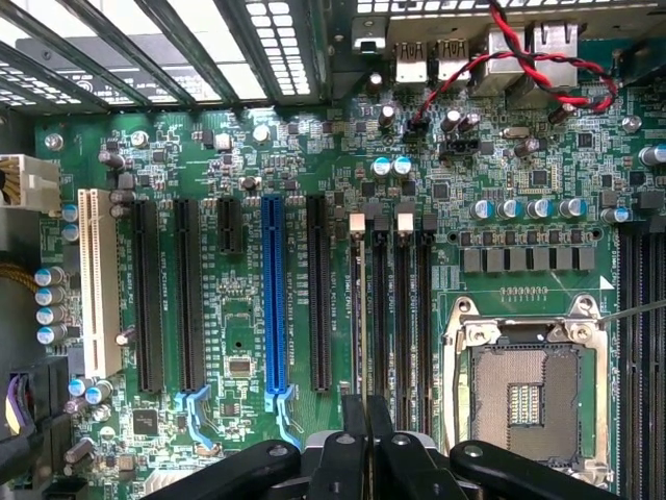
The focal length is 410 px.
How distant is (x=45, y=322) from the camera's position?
19.0 cm

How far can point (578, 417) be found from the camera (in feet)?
0.627

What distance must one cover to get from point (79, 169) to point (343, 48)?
0.449ft

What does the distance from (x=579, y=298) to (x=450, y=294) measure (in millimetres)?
60

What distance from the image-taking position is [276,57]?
0.469 feet

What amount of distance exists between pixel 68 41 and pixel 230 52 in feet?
0.167

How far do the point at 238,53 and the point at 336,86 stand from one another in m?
0.061

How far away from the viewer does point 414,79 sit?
0.174 meters

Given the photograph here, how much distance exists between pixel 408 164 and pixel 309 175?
0.046 metres

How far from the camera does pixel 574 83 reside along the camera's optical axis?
159mm

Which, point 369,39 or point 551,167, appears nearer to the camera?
point 369,39

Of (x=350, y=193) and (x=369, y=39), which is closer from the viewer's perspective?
(x=369, y=39)

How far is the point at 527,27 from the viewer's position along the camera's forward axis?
160mm

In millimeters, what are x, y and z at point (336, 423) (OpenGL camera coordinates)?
(2, -81, -196)

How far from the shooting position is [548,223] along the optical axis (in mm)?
190

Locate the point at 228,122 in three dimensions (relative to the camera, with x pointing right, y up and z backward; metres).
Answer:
(-0.049, 0.063, -0.194)

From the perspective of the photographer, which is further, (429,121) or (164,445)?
(164,445)

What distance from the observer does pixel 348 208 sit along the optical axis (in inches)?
7.61

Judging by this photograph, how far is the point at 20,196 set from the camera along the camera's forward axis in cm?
17.3

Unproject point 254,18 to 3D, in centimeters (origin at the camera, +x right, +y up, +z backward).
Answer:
(-2.2, 6.8, -11.7)

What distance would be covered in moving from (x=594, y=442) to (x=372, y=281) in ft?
0.427
